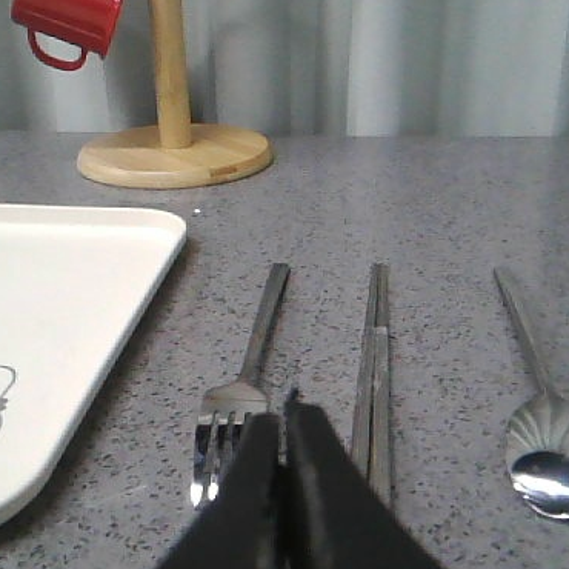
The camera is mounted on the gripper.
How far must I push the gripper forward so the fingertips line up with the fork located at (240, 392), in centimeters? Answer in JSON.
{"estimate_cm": 13.8}

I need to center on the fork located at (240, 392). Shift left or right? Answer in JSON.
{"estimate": "left"}

